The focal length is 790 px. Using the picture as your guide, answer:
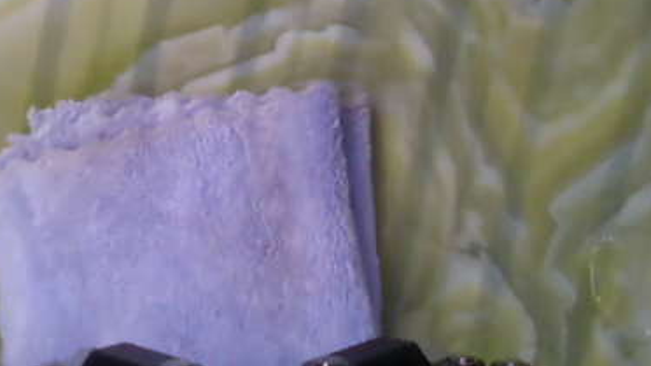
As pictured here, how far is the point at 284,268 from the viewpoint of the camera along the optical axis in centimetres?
27.5

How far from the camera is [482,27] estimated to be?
0.326 meters

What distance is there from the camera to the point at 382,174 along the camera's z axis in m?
0.331

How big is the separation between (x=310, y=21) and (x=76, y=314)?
14.6cm

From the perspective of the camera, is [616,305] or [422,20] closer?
[422,20]

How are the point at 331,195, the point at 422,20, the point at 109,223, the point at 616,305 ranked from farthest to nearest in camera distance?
the point at 616,305 → the point at 422,20 → the point at 331,195 → the point at 109,223

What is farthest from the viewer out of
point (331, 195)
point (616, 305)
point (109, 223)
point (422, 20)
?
point (616, 305)

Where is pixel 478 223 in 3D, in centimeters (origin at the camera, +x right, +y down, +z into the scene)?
(6.3, 1.6, 33.6)

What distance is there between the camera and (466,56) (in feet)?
1.072

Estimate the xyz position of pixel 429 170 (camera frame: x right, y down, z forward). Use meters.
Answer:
(0.043, -0.005, 0.332)

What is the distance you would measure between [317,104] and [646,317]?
0.167 meters

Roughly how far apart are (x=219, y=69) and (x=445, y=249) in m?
0.120

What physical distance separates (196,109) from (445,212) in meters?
0.115

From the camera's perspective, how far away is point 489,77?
12.93 inches

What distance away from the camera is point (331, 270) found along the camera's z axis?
0.276 m

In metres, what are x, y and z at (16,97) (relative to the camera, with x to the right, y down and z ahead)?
(-0.127, -0.035, 0.317)

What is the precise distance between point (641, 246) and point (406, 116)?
11.1 centimetres

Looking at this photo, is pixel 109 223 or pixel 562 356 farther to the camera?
pixel 562 356

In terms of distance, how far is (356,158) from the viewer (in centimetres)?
31.9

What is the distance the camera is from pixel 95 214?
0.272 metres

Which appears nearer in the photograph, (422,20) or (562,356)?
(422,20)

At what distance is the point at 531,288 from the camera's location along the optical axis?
0.341 meters

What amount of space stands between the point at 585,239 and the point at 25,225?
223 mm
